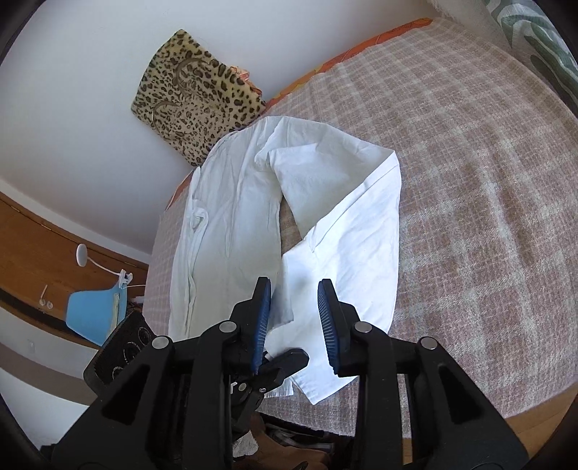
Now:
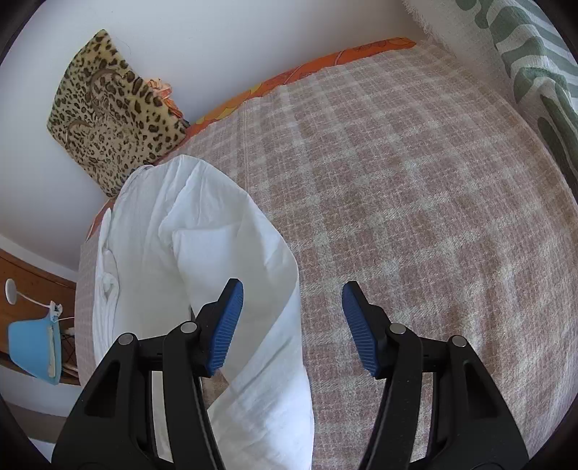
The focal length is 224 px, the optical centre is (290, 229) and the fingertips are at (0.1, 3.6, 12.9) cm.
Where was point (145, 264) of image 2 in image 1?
[239, 188]
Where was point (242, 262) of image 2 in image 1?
[329, 158]
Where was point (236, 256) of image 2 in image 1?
[320, 156]
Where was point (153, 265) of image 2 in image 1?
[249, 184]
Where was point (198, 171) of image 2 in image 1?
[283, 122]
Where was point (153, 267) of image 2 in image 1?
[248, 186]
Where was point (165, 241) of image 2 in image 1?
[261, 163]
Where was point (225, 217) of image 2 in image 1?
[309, 142]
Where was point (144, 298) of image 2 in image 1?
[237, 212]
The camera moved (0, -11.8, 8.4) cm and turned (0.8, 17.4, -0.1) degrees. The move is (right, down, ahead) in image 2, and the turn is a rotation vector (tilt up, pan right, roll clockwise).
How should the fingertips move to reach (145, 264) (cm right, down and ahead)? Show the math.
Match in image 1: (239, 188)
Lens distortion: too large to triangulate
Depth ≈ 27.1 cm
Right of the camera ≈ -21.1 cm
Down from the camera ≈ 5.1 cm
From the fingertips = (right, down, depth) - fingertips = (-21.1, 5.1, 27.1) - (0.1, 3.6, 12.9) = (-21.2, 1.5, 14.2) cm
Between the fingers? no
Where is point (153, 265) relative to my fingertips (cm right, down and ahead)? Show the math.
Match in image 1: (249, 184)
Lens distortion: too large to triangulate
Depth ≈ 25.6 cm
Right of the camera ≈ -18.3 cm
Down from the camera ≈ 4.8 cm
From the fingertips = (right, down, depth) - fingertips = (-18.3, 4.8, 25.6) - (0.1, 3.6, 12.9) = (-18.4, 1.2, 12.7) cm
Between the fingers? no
